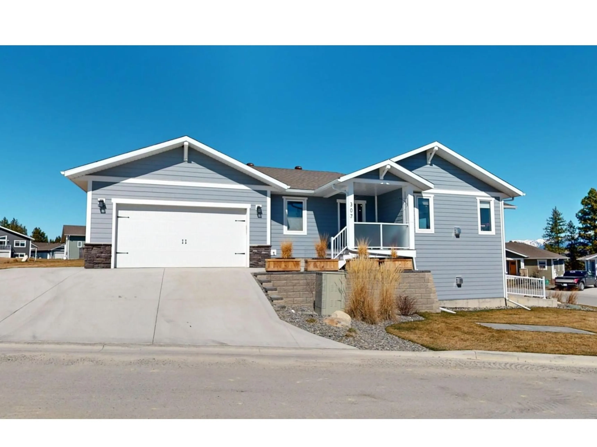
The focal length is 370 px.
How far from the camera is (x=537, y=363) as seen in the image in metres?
6.30

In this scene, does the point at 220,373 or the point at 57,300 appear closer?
the point at 220,373

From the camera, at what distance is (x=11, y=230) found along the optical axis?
156ft

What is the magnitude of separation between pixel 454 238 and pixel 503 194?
3.26 meters

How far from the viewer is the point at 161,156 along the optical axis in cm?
1304

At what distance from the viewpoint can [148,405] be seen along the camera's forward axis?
3.68 meters

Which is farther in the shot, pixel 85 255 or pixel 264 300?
pixel 85 255

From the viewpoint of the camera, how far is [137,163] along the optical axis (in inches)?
501

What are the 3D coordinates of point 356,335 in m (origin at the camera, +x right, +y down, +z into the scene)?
(1.18, 2.29, 7.62)

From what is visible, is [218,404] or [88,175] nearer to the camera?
[218,404]

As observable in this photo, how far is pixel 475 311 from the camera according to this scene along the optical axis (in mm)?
14006

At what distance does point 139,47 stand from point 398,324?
8.01 metres

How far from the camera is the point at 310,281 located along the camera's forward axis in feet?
34.4

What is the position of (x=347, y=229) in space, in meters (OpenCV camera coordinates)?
(1.80, 0.21, 13.72)

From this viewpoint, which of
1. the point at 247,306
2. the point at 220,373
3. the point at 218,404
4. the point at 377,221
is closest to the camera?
the point at 218,404

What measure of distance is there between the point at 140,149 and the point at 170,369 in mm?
9352

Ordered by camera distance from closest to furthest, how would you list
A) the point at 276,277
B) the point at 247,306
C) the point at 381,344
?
1. the point at 381,344
2. the point at 247,306
3. the point at 276,277

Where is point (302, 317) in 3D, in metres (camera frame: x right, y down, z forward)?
(0.08, 2.21, 8.70)

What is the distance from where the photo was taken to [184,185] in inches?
517

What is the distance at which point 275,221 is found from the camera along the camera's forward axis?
14499mm

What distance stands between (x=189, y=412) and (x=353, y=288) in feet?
20.8

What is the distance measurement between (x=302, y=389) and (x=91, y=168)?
34.8ft

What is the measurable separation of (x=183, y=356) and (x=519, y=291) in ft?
53.1
